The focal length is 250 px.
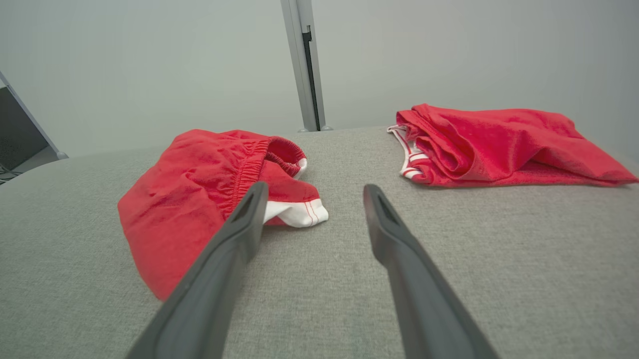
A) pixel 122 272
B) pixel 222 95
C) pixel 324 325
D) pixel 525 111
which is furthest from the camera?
pixel 222 95

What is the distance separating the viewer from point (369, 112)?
2.196 feet

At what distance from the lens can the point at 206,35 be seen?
0.597 m

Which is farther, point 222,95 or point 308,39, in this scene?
point 222,95

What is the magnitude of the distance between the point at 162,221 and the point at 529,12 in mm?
753

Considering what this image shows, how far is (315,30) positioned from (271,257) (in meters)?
0.555

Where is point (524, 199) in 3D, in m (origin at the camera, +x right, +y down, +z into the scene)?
(0.190, 0.021, 0.217)

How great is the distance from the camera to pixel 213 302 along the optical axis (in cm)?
6.0

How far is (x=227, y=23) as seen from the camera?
0.577 metres

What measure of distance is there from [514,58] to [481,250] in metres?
0.594

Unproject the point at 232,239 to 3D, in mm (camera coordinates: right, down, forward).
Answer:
(-27, 20, 77)

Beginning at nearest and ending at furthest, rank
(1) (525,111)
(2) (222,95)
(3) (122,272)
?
(3) (122,272), (1) (525,111), (2) (222,95)

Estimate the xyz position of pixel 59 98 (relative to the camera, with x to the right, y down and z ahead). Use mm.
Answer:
(-844, -257, 752)

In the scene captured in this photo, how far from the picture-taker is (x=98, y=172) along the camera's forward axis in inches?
15.48

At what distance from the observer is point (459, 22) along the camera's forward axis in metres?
0.522

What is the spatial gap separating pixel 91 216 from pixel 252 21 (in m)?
0.520

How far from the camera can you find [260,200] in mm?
95

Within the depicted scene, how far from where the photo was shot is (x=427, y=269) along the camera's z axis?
0.226ft

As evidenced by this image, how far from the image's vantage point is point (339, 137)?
0.385m

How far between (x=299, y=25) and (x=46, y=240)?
1.952ft

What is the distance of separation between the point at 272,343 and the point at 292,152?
0.600 ft

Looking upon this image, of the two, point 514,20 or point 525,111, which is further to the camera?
point 514,20

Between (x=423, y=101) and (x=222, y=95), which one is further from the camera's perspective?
(x=222, y=95)
